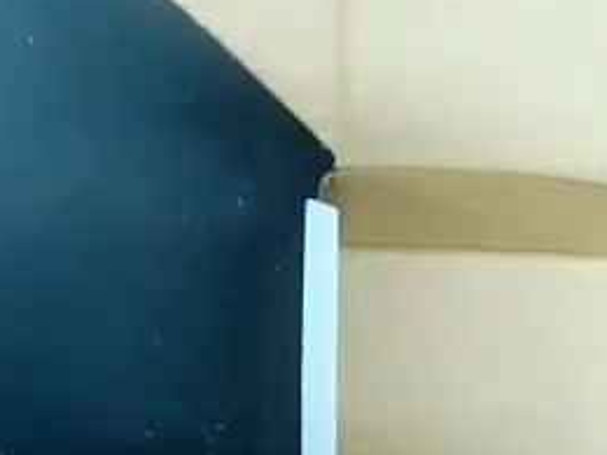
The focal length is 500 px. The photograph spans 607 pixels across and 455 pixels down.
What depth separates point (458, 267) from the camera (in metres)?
0.12

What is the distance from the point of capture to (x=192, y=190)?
0.448 ft

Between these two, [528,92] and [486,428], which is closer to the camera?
[486,428]

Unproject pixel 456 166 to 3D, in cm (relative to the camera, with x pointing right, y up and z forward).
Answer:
(4.2, 1.8, 13.3)

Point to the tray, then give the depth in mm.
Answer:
(575, 432), 109 mm

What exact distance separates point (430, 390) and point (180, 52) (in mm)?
125

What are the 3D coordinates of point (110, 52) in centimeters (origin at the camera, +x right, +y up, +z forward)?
(-6.5, 6.1, 15.1)

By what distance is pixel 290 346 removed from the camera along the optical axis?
0.403 feet

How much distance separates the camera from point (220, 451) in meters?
0.12

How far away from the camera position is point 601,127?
13.5cm

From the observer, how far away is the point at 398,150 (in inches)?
5.35

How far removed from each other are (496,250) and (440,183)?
0.02 meters

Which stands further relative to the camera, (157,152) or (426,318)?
(157,152)

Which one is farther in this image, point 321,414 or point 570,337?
point 570,337

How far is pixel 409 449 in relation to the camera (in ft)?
0.36

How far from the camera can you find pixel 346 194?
13.4 cm

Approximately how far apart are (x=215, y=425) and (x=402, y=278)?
2.43 inches
